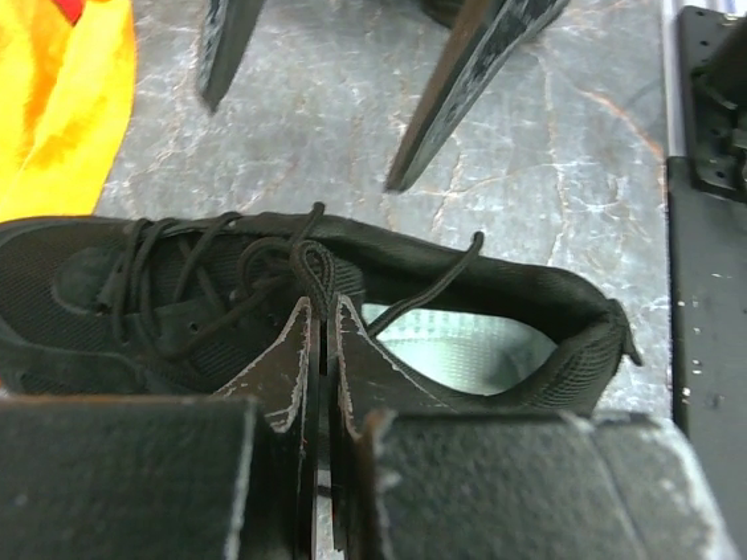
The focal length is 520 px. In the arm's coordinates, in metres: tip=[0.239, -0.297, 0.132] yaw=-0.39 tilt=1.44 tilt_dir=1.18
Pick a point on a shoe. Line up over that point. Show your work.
Shoe: at (88, 305)
Spot straight below the gripper: (326, 308)
Offset right in the picture ≈ -0.090 m
Offset up in the picture ≈ 0.022 m
Picture right, in the arm's axes = (cos(yaw), sin(yaw)) = (cos(-0.39), sin(-0.39)) = (0.925, -0.380)
Picture up, in the arm's axes = (-sin(yaw), cos(yaw)) = (0.380, 0.925)
Move = offset right * picture right + offset up * picture up = -0.090 * (0.925, -0.380) + 0.022 * (0.380, 0.925) = (-0.075, 0.055) m
New position = tip + move = (0.239, -0.297) + (-0.075, 0.055) = (0.164, -0.242) m
Distance to move = sqrt((-0.075)^2 + 0.055^2) = 0.093 m
Lined up already (within 0.02 m)? 0.093 >= 0.02, so no
